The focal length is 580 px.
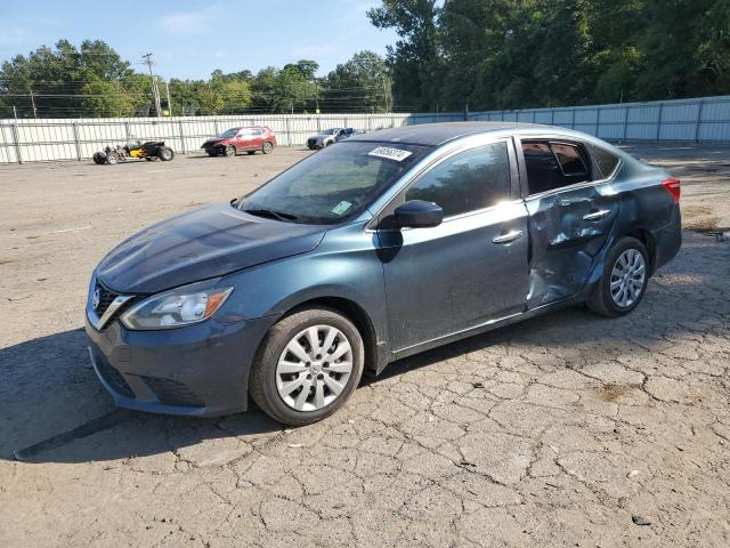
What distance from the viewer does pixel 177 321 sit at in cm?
294

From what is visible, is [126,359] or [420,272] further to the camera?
[420,272]

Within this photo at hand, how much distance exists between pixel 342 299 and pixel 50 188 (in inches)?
658

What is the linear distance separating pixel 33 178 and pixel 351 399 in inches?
862

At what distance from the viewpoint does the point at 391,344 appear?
3.51 meters

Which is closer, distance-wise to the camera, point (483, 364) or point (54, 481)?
point (54, 481)

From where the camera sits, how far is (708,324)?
462 centimetres

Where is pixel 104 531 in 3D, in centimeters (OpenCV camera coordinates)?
(-112, 111, 248)

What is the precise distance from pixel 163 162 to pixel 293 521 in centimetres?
2840

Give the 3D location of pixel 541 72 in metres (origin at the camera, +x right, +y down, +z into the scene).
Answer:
(16.49, -18.83, 53.97)

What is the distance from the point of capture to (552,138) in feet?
14.4

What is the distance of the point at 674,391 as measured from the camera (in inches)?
142

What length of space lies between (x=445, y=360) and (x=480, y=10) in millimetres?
74922

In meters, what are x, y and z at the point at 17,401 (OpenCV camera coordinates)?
(-2.17, 0.79, 3.60)

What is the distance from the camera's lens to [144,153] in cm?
2858

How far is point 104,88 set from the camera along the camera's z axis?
3002 inches

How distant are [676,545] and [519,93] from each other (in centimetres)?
6003

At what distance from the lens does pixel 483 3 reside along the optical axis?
227 ft

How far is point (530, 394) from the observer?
141 inches

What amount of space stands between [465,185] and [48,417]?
9.67 feet

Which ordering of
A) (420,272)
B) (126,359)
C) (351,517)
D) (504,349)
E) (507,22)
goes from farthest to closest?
1. (507,22)
2. (504,349)
3. (420,272)
4. (126,359)
5. (351,517)

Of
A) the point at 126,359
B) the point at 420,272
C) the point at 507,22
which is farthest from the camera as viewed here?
the point at 507,22

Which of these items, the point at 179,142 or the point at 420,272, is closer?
the point at 420,272
